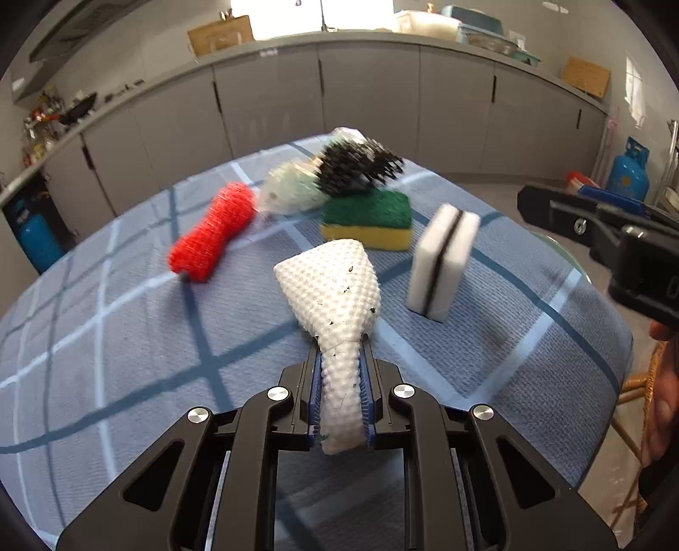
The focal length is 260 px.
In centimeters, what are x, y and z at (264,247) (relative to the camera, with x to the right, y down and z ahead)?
(-6.1, -2.5, 21.6)

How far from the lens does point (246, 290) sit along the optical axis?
18.4 cm

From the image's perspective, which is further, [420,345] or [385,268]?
[385,268]

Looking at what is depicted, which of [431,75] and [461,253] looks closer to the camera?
[461,253]

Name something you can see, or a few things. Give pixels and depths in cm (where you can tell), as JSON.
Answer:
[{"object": "red foam net", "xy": [210, 231]}, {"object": "blue checked tablecloth", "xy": [127, 339], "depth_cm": 15.3}, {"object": "white bumpy foam net", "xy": [335, 293]}, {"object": "black foam net", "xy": [359, 165]}, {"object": "pale plastic bag", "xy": [289, 189], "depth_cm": 22.9}, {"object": "green-and-yellow sponge", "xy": [367, 218], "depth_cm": 19.0}]

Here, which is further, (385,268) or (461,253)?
(385,268)

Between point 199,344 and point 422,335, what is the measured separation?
0.465ft

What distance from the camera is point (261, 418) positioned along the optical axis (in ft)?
0.212

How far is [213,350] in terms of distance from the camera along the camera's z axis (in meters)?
0.149

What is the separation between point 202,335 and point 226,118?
1.079 meters

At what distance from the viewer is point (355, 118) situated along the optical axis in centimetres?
96.9

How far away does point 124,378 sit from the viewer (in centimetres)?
13.0

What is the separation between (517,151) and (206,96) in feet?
5.224

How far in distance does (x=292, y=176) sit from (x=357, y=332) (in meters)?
0.176

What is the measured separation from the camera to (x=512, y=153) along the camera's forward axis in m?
1.112

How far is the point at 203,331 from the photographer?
16.0 cm

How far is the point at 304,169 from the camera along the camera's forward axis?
9.24 inches

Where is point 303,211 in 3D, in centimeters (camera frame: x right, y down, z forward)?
(-3.3, -6.5, 24.9)
